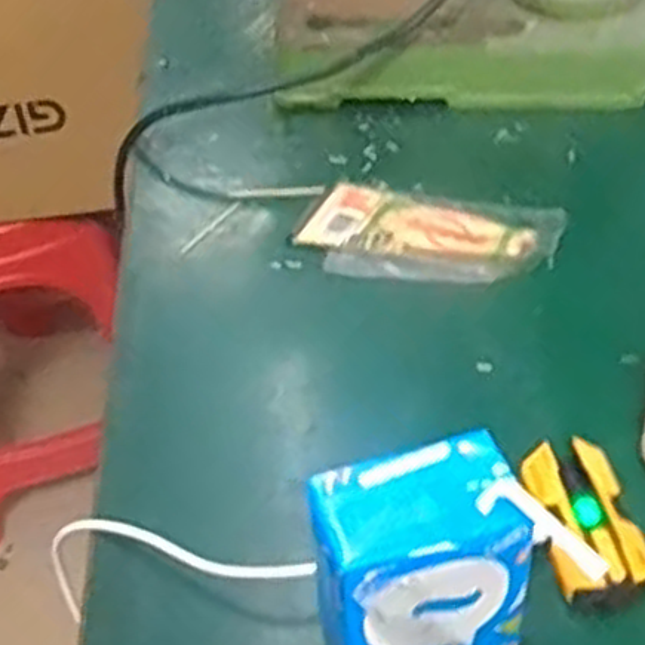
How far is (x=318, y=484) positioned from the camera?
344mm

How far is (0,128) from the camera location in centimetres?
118.0

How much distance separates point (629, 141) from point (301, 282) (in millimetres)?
252

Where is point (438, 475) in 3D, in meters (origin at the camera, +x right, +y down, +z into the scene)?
(0.038, 0.050, 0.343)

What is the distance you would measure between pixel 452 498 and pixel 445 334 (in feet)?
0.75

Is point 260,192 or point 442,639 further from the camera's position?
point 260,192

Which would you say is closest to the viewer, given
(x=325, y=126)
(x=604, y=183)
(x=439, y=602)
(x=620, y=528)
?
(x=439, y=602)

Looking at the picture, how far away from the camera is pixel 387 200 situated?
652 mm

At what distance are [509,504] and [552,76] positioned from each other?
1.555 feet

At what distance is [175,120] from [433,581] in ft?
1.52

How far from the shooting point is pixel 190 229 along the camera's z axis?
0.65 meters

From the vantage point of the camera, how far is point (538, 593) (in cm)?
41.6

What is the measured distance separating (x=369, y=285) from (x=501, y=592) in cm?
27.1

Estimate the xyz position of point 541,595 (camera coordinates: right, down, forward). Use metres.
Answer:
(0.089, 0.110, 0.416)

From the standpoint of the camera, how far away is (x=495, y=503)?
1.079ft

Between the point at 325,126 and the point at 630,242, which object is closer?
the point at 630,242

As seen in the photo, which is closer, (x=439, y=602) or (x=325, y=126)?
(x=439, y=602)

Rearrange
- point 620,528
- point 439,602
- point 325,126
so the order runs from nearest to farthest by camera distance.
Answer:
1. point 439,602
2. point 620,528
3. point 325,126

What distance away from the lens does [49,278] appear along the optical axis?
1.33m

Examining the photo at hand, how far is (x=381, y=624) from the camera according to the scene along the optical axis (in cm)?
33.6

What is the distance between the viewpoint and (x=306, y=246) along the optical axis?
0.63 metres

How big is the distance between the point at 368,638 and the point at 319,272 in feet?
0.97

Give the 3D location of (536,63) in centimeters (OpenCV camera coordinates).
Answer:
(14.4, -17.3, 73.6)
